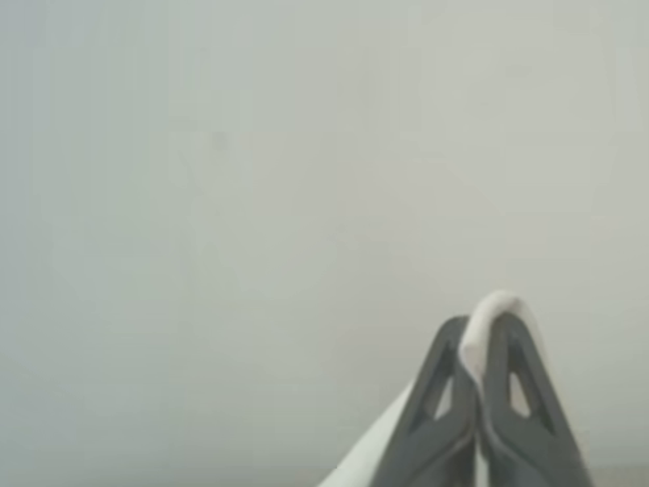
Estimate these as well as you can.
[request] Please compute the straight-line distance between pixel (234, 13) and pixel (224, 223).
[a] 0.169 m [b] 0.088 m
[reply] a
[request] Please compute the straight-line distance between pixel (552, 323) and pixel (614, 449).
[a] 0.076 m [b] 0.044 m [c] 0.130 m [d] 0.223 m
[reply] c
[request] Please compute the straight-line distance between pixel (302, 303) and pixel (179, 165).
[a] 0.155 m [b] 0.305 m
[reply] a
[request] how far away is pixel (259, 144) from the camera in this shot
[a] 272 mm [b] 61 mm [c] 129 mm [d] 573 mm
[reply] d
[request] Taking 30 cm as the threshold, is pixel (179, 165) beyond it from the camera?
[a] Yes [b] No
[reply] a
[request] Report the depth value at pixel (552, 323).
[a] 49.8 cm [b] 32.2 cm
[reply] a
